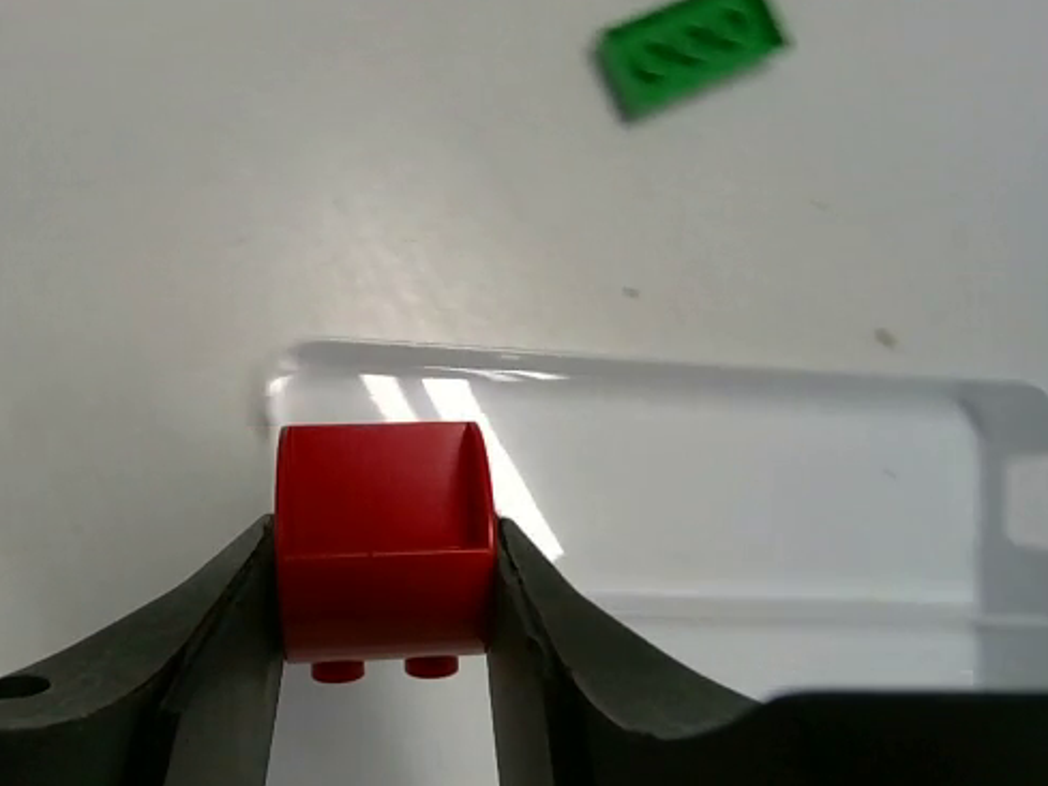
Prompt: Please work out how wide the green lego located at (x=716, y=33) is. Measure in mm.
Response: approx. 31 millimetres

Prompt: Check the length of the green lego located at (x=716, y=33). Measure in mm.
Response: approx. 66 millimetres

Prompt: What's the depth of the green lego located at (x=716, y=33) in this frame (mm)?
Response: approx. 298 millimetres

